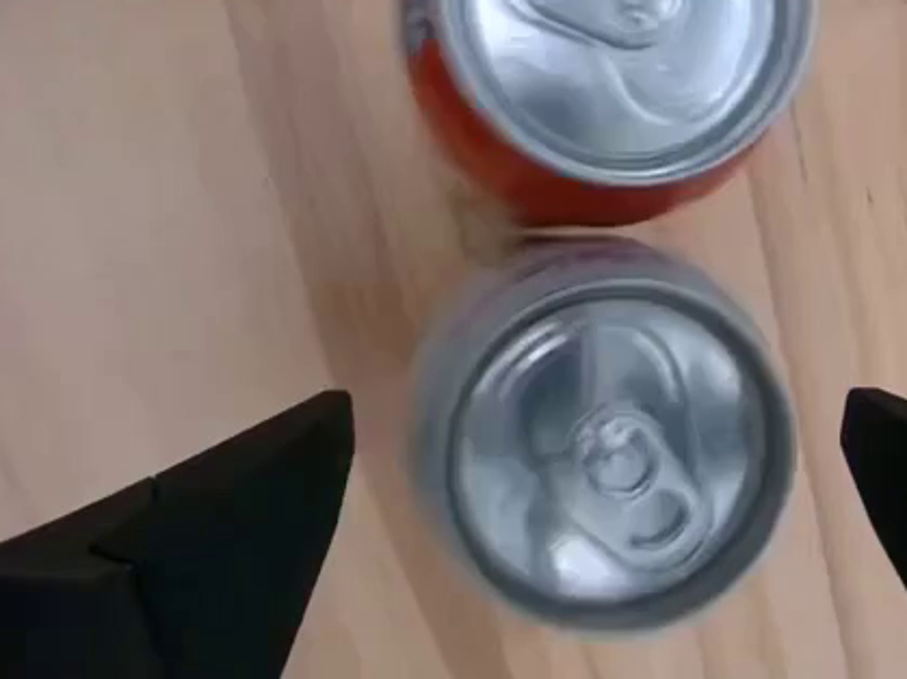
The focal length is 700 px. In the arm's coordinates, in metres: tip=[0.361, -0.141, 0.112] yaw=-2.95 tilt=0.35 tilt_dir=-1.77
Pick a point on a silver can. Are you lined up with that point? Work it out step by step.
Silver can: at (602, 440)
Where the gripper would land: (607, 413)
Error right in the image: about -0.002 m
Error up in the image: about -0.002 m
Image right, in the arm's axes = (cos(yaw), sin(yaw)) = (cos(-2.95), sin(-2.95)) = (-0.982, -0.190)
Image up, in the arm's axes = (-sin(yaw), cos(yaw)) = (0.190, -0.982)
Move = error right * image right + error up * image up = -0.002 * (-0.982, -0.190) + (-0.002) * (0.190, -0.982) = (0.002, 0.002) m
Target = tip + move = (0.361, -0.141) + (0.002, 0.002) = (0.363, -0.139) m
Distance to move = sqrt(0.002^2 + 0.002^2) = 0.003 m
Lined up (within 0.02 m)? 0.003 < 0.02, so yes
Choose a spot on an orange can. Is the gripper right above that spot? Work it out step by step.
Orange can: at (602, 35)
Where the gripper would land: (607, 413)
Error right in the image: about -0.002 m
Error up in the image: about 0.055 m
Image right, in the arm's axes = (cos(yaw), sin(yaw)) = (cos(-2.95), sin(-2.95)) = (-0.982, -0.190)
Image up, in the arm's axes = (-sin(yaw), cos(yaw)) = (0.190, -0.982)
Move = error right * image right + error up * image up = -0.002 * (-0.982, -0.190) + 0.055 * (0.190, -0.982) = (0.012, -0.054) m
Target = tip + move = (0.361, -0.141) + (0.012, -0.054) = (0.373, -0.195) m
Distance to move = sqrt(0.012^2 + (-0.054)^2) = 0.055 m
Lined up (within 0.02 m)? 0.055 >= 0.02, so no
